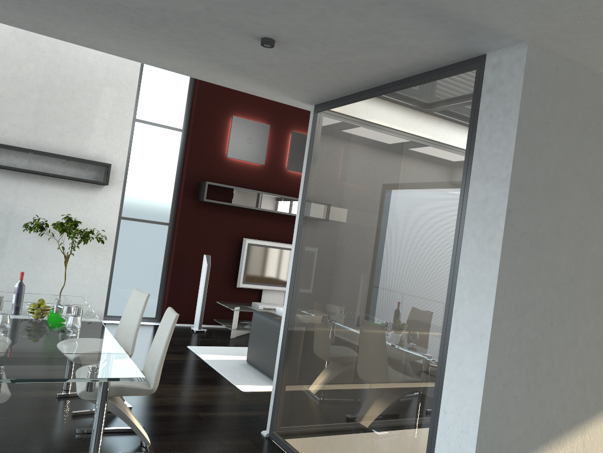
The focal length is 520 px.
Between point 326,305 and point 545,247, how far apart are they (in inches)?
62.1

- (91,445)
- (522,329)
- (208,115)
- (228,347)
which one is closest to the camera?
(522,329)

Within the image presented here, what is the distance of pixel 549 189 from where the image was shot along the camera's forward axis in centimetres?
265

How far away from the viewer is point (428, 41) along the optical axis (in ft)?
8.81

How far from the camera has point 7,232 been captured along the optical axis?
22.9 ft

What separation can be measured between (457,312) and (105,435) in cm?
272

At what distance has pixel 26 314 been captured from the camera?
13.2ft

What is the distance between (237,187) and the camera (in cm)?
824

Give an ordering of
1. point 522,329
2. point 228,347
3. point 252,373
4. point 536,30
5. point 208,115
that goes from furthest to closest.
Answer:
1. point 208,115
2. point 228,347
3. point 252,373
4. point 522,329
5. point 536,30

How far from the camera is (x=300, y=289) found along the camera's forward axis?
4072 millimetres

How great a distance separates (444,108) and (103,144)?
5.87m

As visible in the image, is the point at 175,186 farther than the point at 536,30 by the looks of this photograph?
Yes

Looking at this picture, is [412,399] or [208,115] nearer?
[412,399]

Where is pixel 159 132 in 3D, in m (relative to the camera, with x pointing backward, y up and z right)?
(-8.12, 1.46, -2.20)

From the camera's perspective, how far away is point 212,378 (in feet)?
18.4

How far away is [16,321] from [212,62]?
2320 mm

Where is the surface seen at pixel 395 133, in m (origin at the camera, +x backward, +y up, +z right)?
(-3.32, 0.59, 0.60)

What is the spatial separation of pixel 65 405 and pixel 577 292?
12.7 feet

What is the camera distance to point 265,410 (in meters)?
4.80

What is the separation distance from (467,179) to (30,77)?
6465 millimetres

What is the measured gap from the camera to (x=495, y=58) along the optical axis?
2.68 m

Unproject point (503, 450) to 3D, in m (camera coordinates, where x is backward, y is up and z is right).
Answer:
(-2.57, -1.10, 0.99)

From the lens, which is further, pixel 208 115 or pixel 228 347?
pixel 208 115
